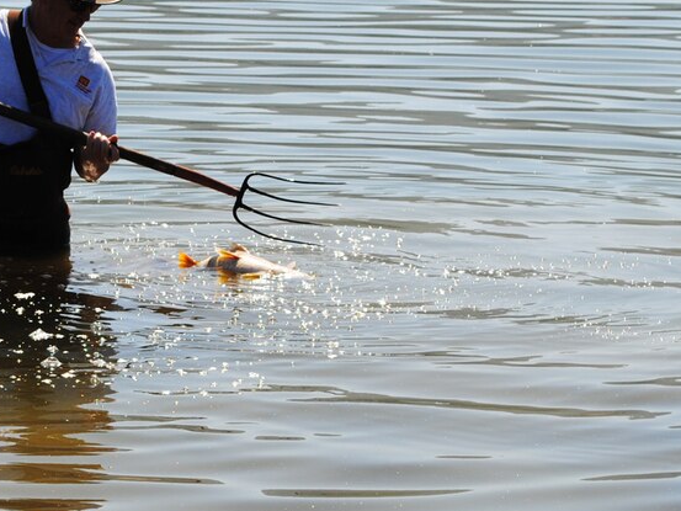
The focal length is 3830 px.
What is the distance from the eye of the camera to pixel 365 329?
16.8 meters

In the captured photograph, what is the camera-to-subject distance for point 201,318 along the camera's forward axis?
17.2m

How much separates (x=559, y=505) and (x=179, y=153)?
1368cm

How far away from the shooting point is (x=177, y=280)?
1880 cm

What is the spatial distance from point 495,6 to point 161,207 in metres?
15.8

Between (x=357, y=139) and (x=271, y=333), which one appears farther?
(x=357, y=139)

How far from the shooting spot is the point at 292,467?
12.6 metres

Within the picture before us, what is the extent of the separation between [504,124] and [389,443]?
1415cm

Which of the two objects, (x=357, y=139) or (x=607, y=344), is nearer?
(x=607, y=344)

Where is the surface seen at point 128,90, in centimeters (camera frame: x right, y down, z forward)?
(-163, -127, 2944)

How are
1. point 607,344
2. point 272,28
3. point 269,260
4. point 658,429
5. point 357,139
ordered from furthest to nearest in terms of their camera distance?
point 272,28, point 357,139, point 269,260, point 607,344, point 658,429

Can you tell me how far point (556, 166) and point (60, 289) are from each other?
683cm

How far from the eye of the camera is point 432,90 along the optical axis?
29.8 metres

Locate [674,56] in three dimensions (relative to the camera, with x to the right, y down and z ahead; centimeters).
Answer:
(285, -170, 3274)

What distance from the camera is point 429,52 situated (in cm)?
3297

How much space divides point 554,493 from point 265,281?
6576 millimetres

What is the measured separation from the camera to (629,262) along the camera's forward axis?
19.3m

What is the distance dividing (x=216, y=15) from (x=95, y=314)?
63.5 ft

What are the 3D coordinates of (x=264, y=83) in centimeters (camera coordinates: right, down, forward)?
(-60, -136, 3020)

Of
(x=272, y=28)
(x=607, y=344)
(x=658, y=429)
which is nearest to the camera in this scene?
(x=658, y=429)

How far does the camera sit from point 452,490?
12115mm

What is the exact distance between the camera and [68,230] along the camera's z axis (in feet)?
62.8

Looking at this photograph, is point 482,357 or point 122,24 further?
point 122,24
